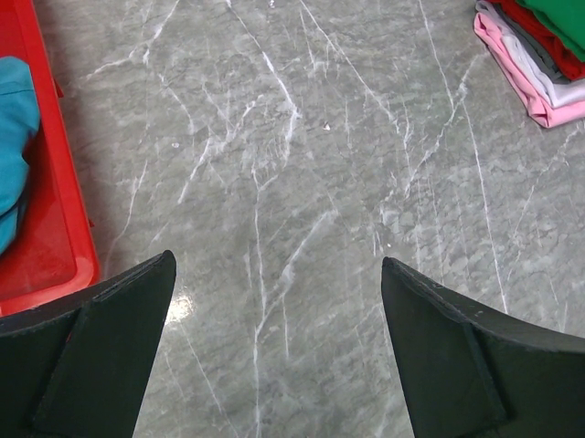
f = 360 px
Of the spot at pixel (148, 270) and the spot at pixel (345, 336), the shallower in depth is the spot at pixel (148, 270).
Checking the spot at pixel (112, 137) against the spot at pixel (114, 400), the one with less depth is the spot at pixel (114, 400).
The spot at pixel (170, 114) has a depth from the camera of 15.4 inches.
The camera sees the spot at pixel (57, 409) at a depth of 3.0 inches.
